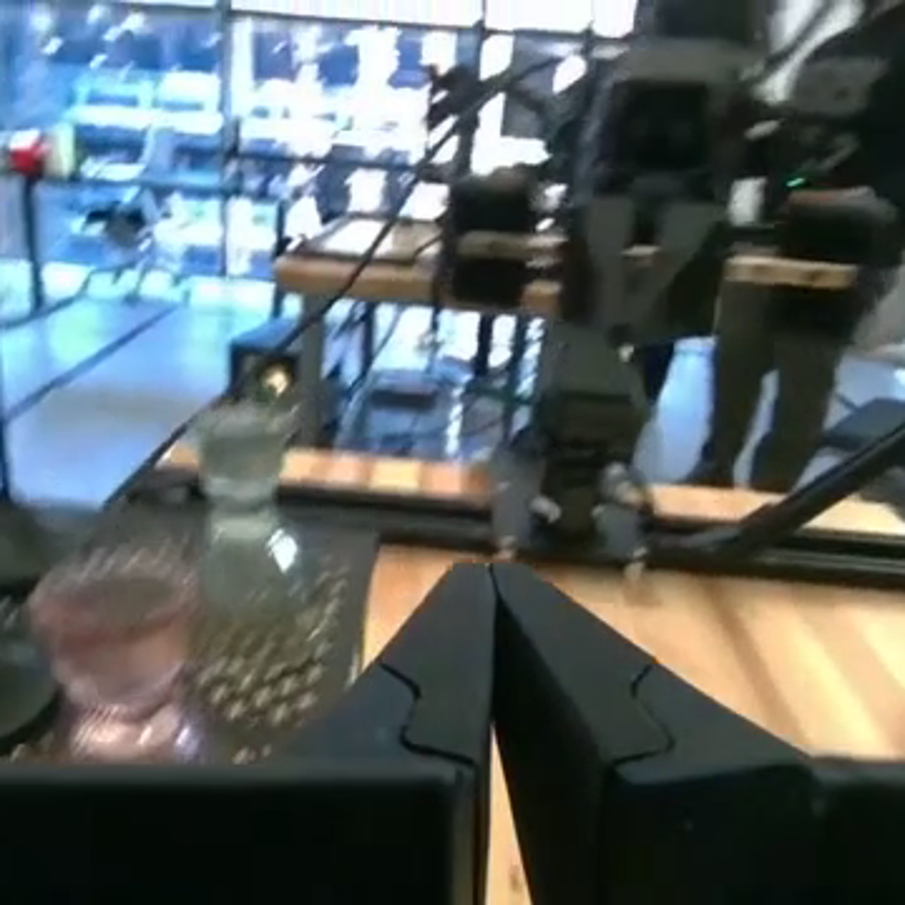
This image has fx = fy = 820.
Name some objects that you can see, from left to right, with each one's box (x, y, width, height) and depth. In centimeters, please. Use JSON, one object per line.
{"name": "office chair", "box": [78, 128, 100, 174], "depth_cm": 454.2}
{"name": "clear glass bottle", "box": [194, 402, 125, 269], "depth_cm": 36.4}
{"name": "office chair", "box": [317, 143, 53, 81], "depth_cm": 417.2}

